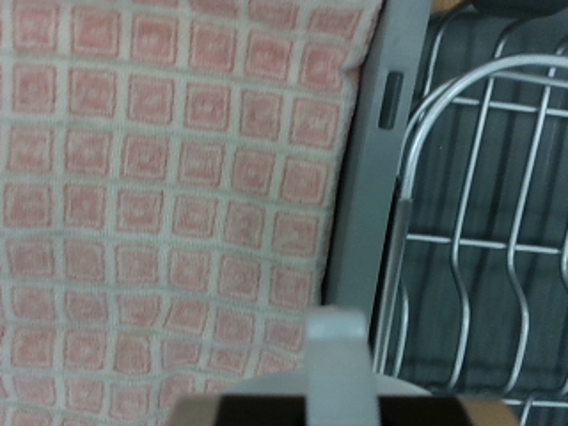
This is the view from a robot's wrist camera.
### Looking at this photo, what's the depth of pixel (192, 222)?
About 9.0 inches

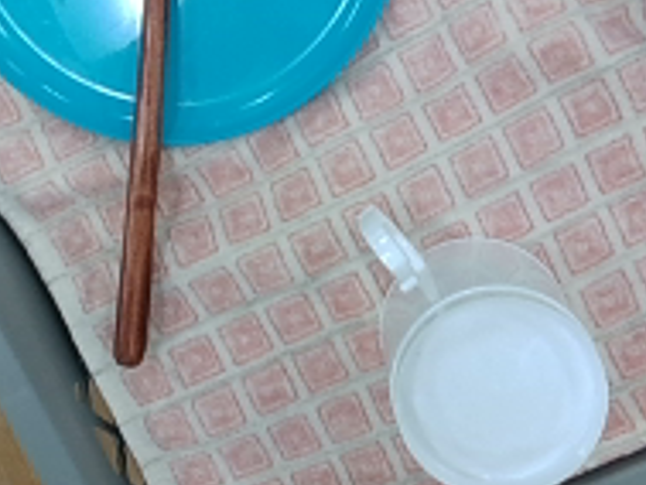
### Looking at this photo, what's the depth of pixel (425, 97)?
About 15.3 inches

